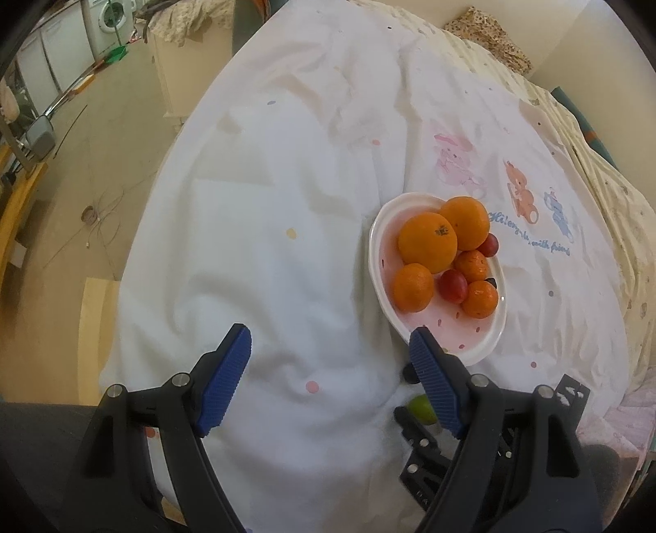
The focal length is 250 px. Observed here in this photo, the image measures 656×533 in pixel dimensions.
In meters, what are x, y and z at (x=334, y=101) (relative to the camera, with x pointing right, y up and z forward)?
(0.007, 0.220, 0.294)

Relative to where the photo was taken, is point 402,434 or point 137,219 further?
point 137,219

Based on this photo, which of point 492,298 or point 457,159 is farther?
point 457,159

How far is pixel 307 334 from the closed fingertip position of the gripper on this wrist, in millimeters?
69

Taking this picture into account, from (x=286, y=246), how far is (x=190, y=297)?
9.0cm

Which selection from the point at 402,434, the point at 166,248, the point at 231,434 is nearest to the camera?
the point at 231,434

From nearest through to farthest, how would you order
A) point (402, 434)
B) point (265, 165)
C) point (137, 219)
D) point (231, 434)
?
point (231, 434)
point (402, 434)
point (265, 165)
point (137, 219)

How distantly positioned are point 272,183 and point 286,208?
2.8cm

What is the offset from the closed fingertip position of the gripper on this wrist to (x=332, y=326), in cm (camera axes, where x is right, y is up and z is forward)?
(0.3, -1.8, 7.3)

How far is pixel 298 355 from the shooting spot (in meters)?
0.18

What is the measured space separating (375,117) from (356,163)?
107 mm

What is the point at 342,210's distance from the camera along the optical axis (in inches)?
9.46

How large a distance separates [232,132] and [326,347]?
0.24m

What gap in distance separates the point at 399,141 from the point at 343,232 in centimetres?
17.4

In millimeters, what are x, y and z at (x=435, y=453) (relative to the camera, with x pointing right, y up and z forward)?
(79, -142, 136)

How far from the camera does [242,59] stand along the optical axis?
9.61 inches

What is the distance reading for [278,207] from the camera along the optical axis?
0.705 ft

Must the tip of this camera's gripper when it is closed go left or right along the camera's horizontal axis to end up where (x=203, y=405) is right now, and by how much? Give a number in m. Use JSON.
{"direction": "left", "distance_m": 0.039}

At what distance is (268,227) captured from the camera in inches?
8.08

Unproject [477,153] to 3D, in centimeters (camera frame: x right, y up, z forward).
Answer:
(26.3, 19.7, 36.3)

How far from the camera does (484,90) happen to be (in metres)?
0.51

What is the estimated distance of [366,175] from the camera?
10.48 inches

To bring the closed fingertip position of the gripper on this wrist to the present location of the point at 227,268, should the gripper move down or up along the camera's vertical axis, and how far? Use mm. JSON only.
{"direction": "up", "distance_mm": 31}

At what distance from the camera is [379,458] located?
0.17 meters

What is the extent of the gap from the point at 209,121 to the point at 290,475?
0.36 meters

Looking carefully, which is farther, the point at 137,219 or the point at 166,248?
the point at 137,219

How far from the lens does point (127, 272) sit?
19.5 centimetres
